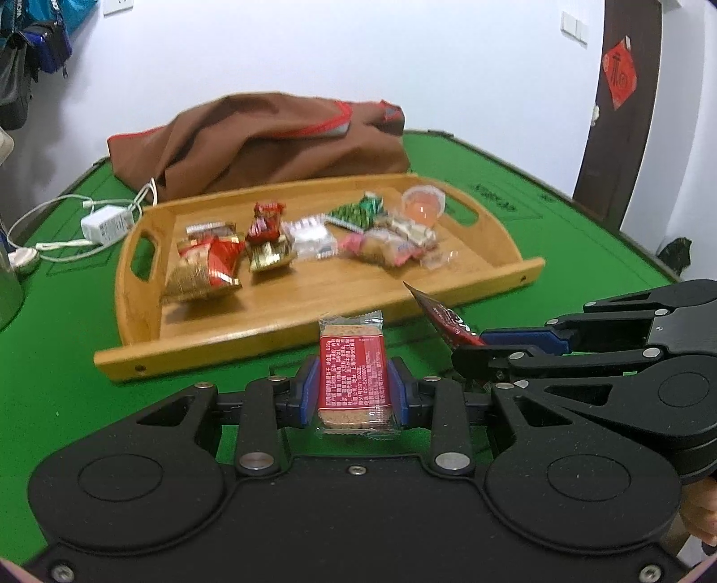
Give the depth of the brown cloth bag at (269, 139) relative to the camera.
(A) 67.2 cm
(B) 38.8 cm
B
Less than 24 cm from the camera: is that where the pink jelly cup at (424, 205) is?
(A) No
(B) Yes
A
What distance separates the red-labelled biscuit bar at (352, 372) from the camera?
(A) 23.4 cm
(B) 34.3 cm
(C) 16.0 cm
C
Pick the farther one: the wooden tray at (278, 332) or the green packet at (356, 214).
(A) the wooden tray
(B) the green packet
B
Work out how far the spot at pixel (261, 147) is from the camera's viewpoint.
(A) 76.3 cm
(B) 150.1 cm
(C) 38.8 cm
C
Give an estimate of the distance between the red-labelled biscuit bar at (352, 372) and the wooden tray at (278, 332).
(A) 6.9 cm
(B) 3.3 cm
A
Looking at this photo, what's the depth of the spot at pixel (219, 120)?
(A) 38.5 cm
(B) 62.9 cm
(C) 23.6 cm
A
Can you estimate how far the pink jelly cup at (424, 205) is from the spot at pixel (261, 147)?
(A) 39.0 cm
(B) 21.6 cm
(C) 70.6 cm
B
